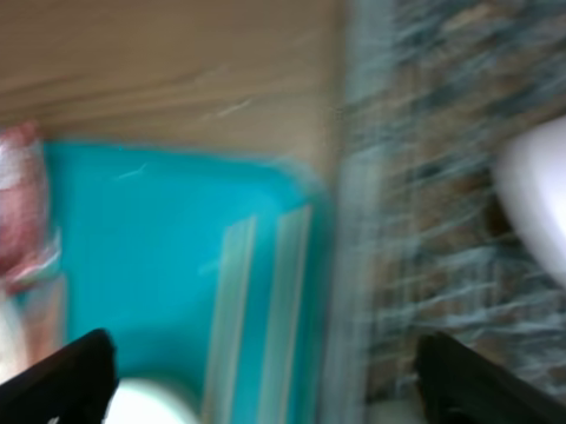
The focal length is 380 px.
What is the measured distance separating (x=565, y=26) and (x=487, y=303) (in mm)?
205

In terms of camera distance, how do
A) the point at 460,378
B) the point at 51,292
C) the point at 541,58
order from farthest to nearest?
the point at 51,292 → the point at 541,58 → the point at 460,378

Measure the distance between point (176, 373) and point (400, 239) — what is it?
206mm

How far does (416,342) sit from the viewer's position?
11.37 inches

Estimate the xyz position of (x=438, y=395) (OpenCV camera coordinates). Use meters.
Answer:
(0.034, 0.041, 0.086)

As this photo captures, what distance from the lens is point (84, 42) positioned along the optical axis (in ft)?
1.039

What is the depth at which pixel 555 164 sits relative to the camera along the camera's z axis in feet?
0.685

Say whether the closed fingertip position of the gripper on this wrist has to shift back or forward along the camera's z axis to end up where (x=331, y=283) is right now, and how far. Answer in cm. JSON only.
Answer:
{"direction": "forward", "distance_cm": 20.0}

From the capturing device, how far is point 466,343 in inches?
11.33

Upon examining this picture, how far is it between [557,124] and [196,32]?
0.866ft

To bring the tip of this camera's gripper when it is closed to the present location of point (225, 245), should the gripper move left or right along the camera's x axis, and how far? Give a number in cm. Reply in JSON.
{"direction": "left", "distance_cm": 4.1}

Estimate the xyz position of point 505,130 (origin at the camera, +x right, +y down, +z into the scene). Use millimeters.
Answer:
(162, -60, 284)

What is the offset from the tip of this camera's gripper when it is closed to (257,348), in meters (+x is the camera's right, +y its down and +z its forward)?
(-0.016, 0.073, 0.206)

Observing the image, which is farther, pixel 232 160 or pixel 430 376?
pixel 232 160

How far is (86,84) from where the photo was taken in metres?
0.316

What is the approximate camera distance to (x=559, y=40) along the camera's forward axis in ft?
0.915

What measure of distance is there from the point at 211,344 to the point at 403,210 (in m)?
0.182

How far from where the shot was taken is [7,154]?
295 mm

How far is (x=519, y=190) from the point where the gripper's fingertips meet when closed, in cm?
19.6

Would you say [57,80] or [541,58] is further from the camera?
[57,80]

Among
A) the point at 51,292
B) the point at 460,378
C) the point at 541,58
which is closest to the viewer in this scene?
the point at 460,378

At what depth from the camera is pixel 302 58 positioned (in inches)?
12.02

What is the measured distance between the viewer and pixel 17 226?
0.304 m

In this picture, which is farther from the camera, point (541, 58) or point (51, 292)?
point (51, 292)

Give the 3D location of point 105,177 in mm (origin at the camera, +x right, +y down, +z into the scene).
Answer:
(-148, -29, 312)

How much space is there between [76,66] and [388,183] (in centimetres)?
27.7

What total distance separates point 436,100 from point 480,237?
0.105m
